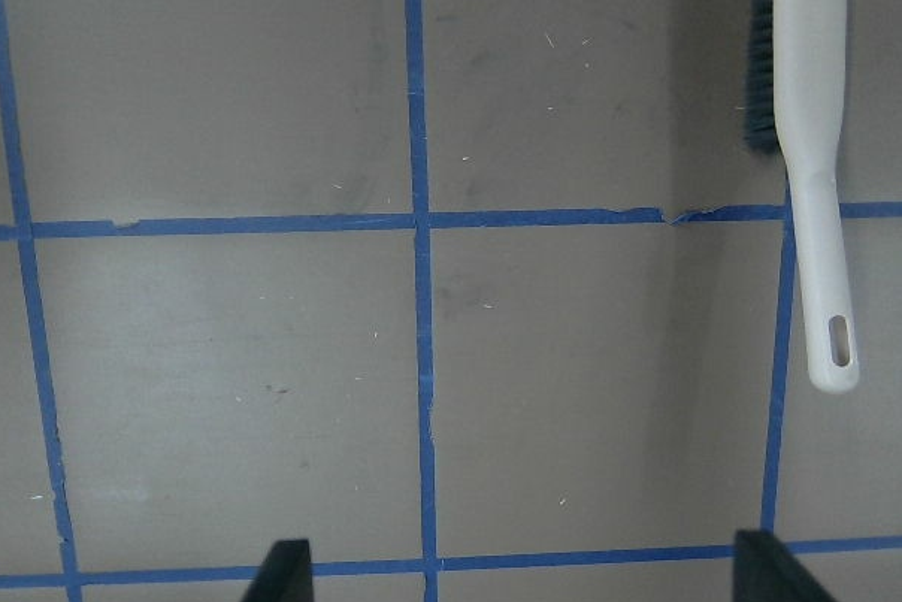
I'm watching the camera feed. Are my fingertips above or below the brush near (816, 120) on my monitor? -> Below
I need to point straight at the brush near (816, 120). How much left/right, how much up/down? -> Right: 17.5 centimeters; up: 13.3 centimeters
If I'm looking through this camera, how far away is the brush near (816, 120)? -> Approx. 37.4 centimeters
